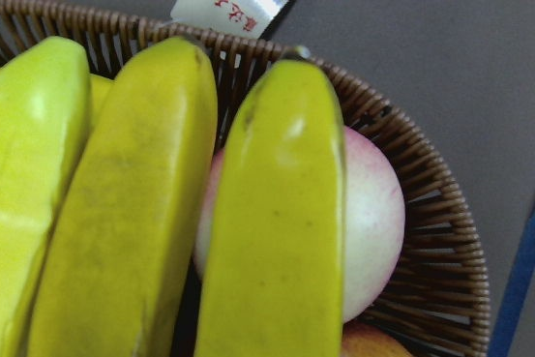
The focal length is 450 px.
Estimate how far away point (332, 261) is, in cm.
10.7
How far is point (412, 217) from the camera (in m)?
0.19
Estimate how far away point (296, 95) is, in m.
0.11
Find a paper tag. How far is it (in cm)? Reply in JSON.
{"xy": [246, 18], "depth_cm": 21.0}
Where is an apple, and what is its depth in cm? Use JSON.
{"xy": [374, 198], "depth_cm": 14.6}
